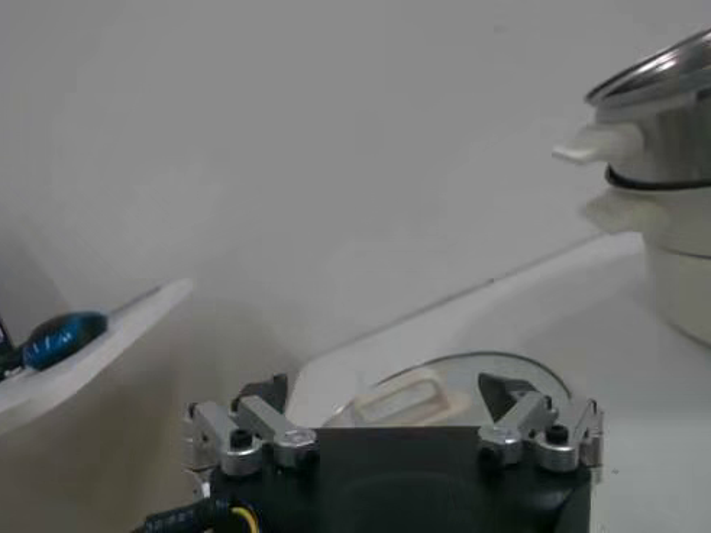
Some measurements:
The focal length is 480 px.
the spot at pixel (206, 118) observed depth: 66.3 cm
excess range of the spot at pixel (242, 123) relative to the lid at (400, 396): 23.7 cm
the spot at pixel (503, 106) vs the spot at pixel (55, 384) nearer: The spot at pixel (55, 384)
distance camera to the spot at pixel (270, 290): 72.6 cm
